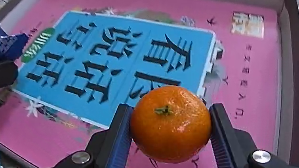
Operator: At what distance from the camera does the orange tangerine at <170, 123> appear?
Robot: Approx. 9.8 cm
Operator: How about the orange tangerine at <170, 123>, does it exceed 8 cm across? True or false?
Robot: False
